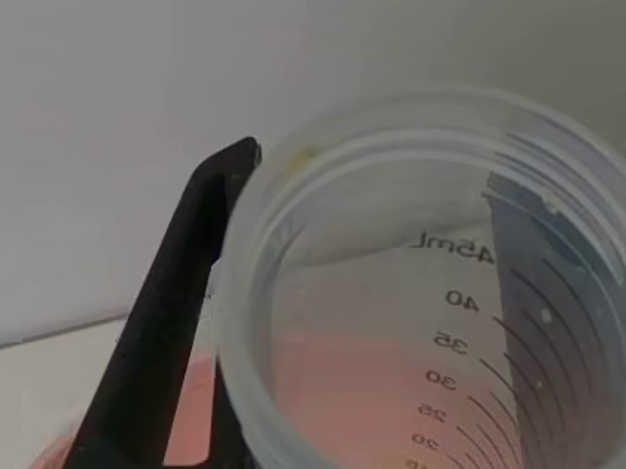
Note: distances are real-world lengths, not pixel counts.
[request] How long would a straight line from the point at x=288, y=95 to the point at x=50, y=289 be? Roughly is fine. Say it as you would aloud.
[reply] one hundred six millimetres
[request] Is the point at x=161, y=33 nearer to the point the photo was taken from than the point at x=50, y=289?
[reply] yes
[request] How far does the point at x=409, y=77 lie from the point of view of this shot? Roughly is fine. Say it as you would aloud.
[reply] two hundred seventy-six millimetres
